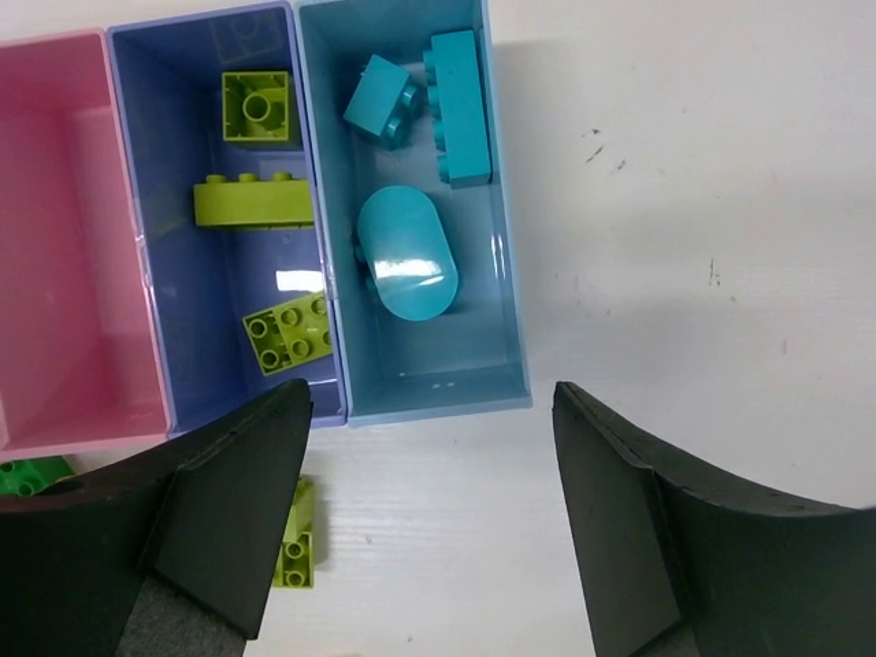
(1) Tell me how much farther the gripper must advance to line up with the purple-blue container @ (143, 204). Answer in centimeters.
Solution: 9.3 centimeters
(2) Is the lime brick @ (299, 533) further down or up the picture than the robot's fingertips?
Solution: down
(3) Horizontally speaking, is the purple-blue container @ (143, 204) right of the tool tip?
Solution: nope
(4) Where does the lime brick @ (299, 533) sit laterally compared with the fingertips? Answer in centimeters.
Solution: left 7.1 centimeters
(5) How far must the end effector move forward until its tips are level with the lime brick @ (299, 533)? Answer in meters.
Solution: 0.011 meters
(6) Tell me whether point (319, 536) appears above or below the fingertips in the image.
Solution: below
